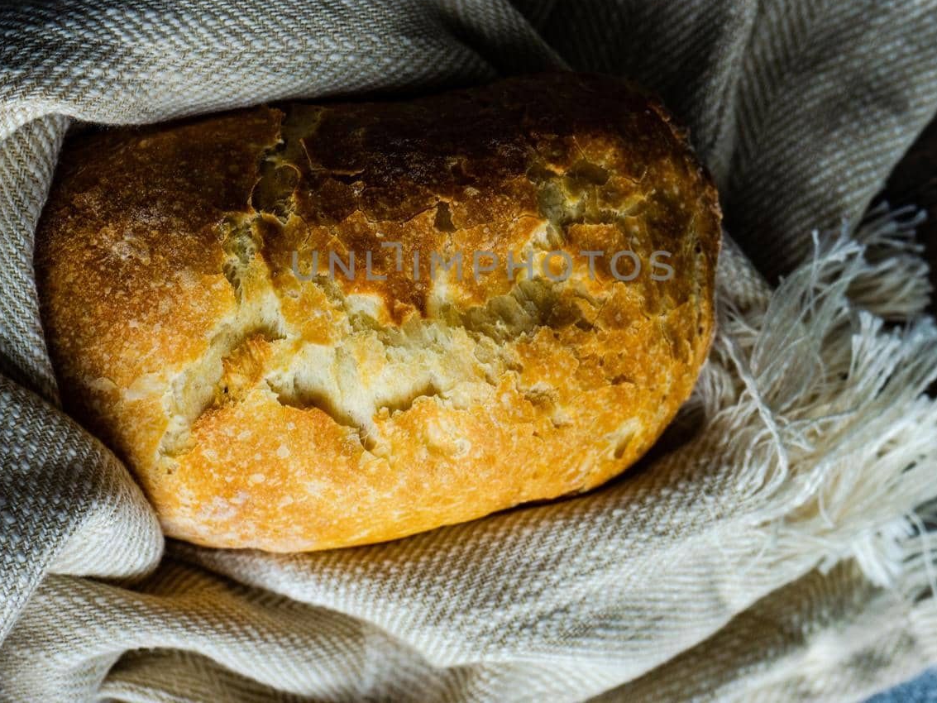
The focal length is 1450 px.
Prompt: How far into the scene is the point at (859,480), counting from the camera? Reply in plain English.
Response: Along the camera's viewing axis, the point at (859,480) is 54.2 centimeters out.

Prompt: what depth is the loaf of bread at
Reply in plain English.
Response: The loaf of bread lies at roughly 44.9 centimeters from the camera.

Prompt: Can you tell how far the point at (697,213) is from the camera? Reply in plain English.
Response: In this image, the depth of the point at (697,213) is roughly 48.8 centimeters.

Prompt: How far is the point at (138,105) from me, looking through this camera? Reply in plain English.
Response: The image puts the point at (138,105) at a depth of 46.0 centimeters.

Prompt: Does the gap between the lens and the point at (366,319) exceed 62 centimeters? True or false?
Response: False

